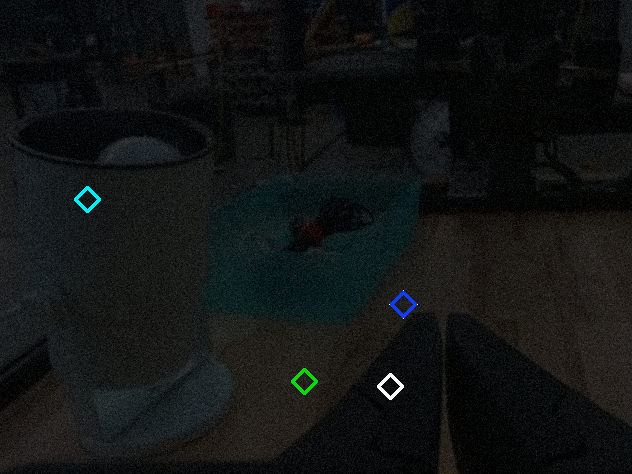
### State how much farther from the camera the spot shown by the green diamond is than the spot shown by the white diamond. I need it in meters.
0.296 metres

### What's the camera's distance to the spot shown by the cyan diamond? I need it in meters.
0.321 metres

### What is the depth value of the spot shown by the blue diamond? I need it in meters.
0.428 metres

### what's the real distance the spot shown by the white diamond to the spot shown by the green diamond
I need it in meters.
0.305 metres

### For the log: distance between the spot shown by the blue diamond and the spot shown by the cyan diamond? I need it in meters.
0.220 metres

